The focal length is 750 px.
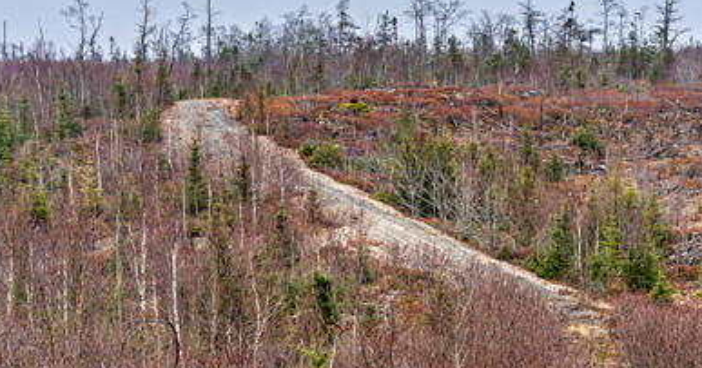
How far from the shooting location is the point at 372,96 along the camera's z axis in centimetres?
5229

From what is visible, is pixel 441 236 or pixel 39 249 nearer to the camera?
pixel 39 249

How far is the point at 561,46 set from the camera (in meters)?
67.9

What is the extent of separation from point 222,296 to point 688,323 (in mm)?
9702

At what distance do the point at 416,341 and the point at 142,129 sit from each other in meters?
33.9

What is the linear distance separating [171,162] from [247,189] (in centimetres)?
696

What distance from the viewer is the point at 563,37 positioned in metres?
71.4

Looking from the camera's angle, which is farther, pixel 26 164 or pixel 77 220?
pixel 26 164

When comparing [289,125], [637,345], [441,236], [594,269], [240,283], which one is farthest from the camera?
[289,125]

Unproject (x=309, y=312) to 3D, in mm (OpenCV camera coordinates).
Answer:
(-748, 2364, 13774)

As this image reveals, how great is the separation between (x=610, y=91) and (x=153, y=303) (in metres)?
46.3

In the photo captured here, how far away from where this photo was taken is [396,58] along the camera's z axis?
71562 mm

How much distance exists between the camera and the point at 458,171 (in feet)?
116

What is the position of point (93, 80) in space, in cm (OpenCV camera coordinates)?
(-1881, -752, 5728)

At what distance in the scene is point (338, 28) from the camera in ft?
239

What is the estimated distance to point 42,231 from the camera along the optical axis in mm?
22950

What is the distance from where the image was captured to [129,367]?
430 inches

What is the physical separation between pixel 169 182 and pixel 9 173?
7184 millimetres

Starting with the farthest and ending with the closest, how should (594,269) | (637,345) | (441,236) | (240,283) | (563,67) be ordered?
(563,67), (441,236), (594,269), (240,283), (637,345)

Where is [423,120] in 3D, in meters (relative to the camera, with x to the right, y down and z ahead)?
(4.59, -3.93, 47.25)

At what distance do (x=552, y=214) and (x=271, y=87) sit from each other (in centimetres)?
2742

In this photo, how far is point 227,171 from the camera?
114 ft

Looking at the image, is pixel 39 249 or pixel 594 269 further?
pixel 594 269
